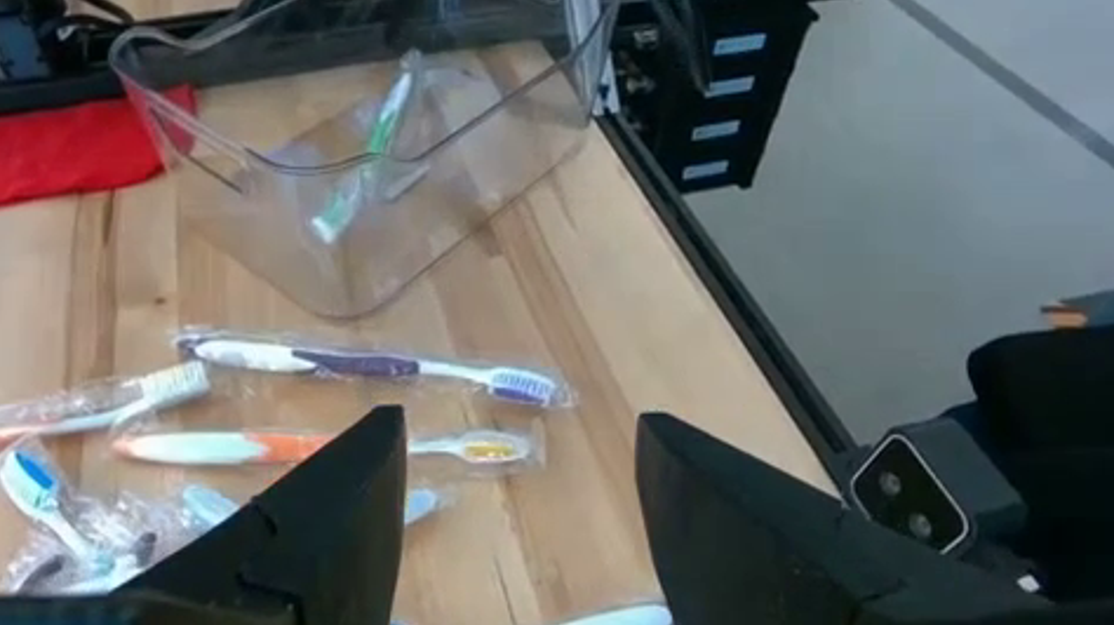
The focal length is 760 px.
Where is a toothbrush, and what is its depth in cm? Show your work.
Position in the image: (518, 384)
Opposite edges: (179, 343), (564, 391)
Size in the image = √((564 - 179)² + (391 - 343)²) = 388 px
Physical size ≈ 19.1 cm
Distance from the camera = focal length × physical size / size in the image = 760 × 19.1 / 388 = 37.4 cm
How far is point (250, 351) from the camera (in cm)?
37.5
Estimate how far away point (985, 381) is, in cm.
64.7
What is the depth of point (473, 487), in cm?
32.8
